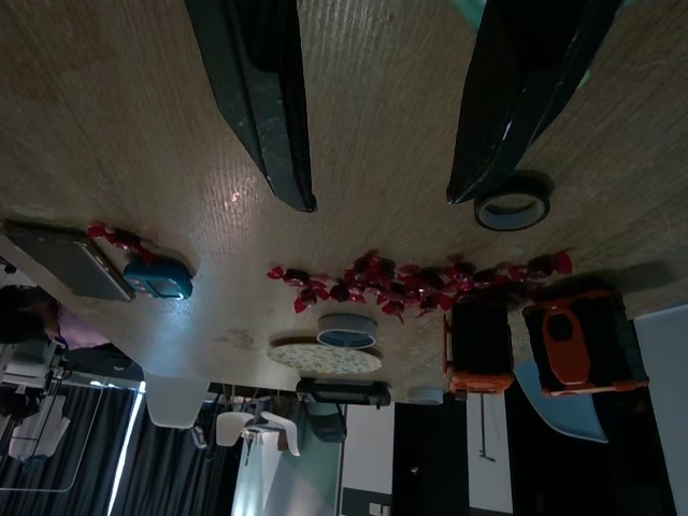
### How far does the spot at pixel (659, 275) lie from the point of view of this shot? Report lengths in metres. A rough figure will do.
0.38 m

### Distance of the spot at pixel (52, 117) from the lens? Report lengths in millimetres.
257 mm

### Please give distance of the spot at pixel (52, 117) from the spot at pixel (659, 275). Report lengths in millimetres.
472 mm

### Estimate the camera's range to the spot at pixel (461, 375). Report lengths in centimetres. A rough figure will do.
42 cm

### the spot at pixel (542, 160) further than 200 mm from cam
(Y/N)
Y

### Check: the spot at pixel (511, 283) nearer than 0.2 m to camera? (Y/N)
N

